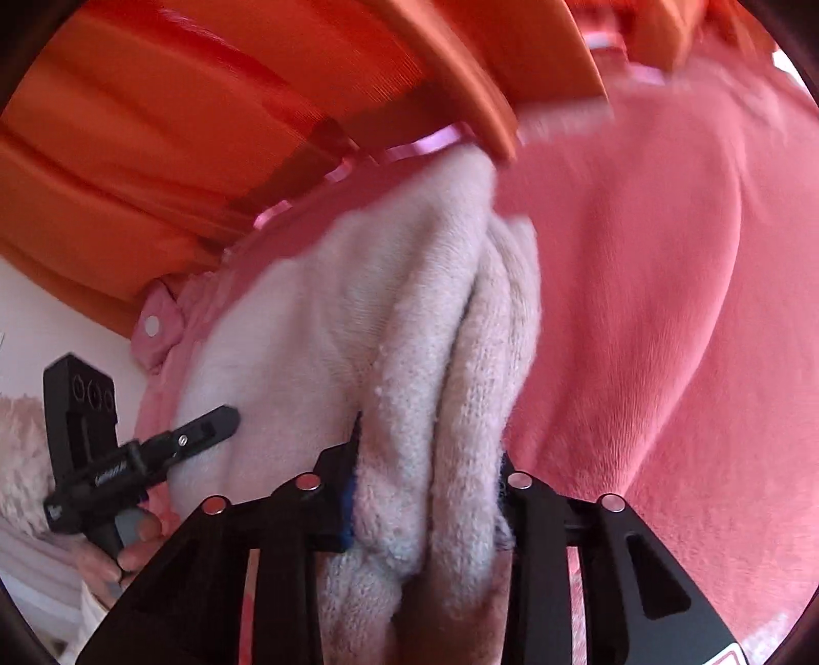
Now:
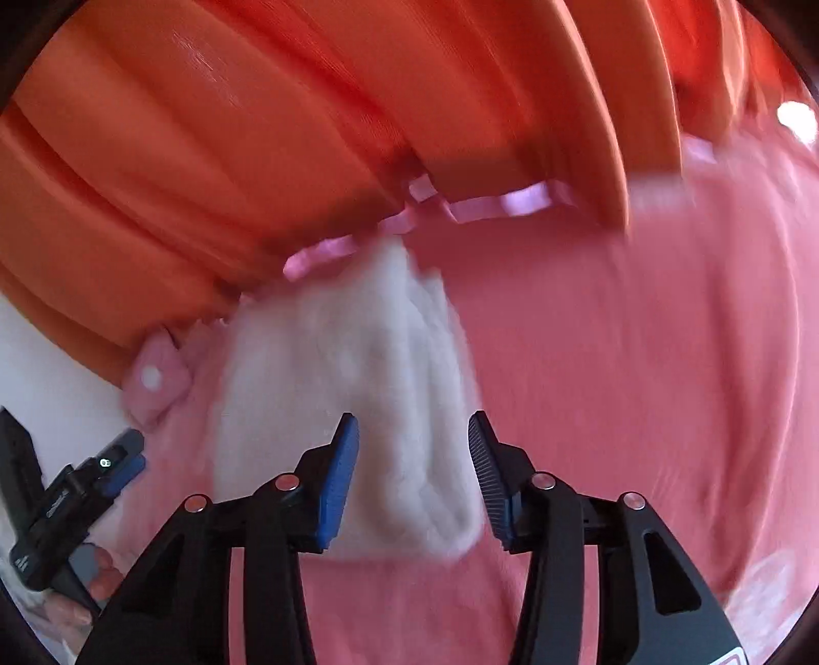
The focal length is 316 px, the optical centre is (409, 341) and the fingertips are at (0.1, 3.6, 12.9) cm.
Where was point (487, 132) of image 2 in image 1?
[381, 90]
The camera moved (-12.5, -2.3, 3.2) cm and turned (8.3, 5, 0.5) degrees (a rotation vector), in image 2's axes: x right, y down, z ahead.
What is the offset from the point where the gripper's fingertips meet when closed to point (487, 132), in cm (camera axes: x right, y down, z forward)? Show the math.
In image 1: (381, 90)
Lens distortion: too large to triangulate
Depth by eye ≈ 23.9 cm
Right of the camera ≈ 7.2 cm
Down from the camera ≈ -19.4 cm
Offset = (right, down, depth) - fingertips = (7.2, -19.4, 23.9) - (0.1, 3.6, 12.9) = (7.1, -23.0, 11.0) cm
Between the fingers? no
